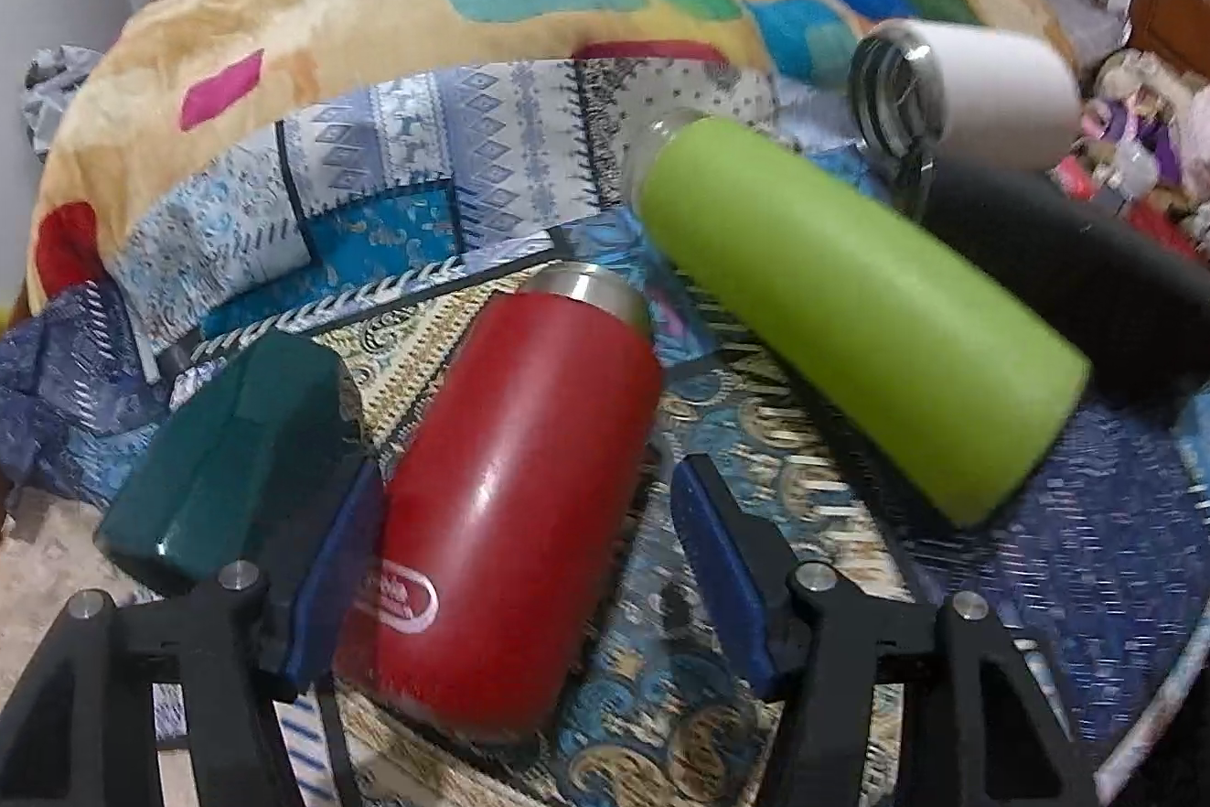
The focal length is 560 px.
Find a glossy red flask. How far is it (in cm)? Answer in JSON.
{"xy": [509, 493], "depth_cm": 11.4}
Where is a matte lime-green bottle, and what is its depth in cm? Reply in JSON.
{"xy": [905, 337], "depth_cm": 12.6}
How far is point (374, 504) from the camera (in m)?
0.105
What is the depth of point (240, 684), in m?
0.050
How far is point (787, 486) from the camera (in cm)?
15.8
